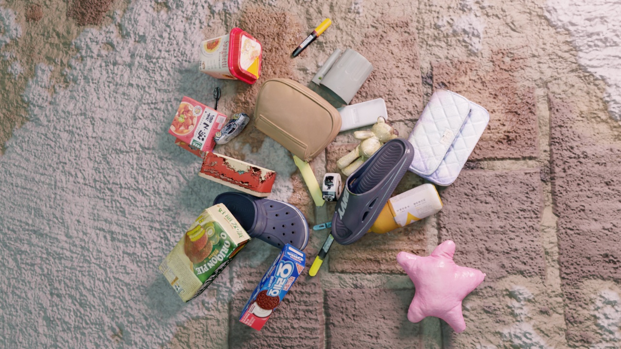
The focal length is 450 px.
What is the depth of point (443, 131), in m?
0.928
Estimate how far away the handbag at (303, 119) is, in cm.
103.7
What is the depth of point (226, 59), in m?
1.028
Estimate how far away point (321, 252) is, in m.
1.030
